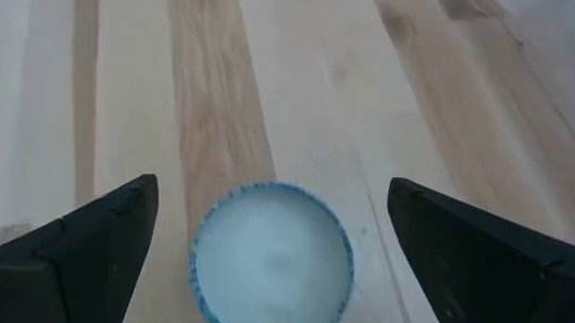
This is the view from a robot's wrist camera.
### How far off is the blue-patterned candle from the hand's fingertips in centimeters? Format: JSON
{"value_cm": 3.8}

